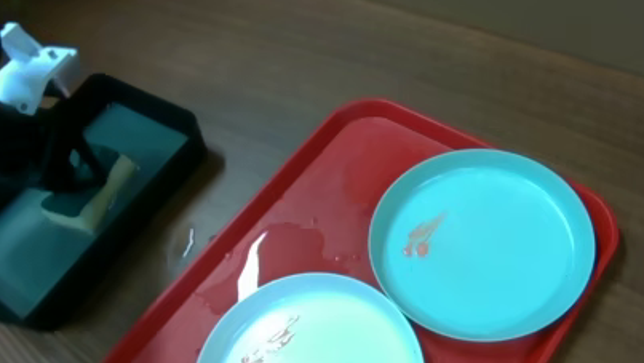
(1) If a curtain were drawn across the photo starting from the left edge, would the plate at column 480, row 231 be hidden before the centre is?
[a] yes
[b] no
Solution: b
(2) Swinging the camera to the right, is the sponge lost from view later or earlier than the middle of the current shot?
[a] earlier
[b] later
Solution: a
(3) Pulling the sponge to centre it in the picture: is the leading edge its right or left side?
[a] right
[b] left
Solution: a
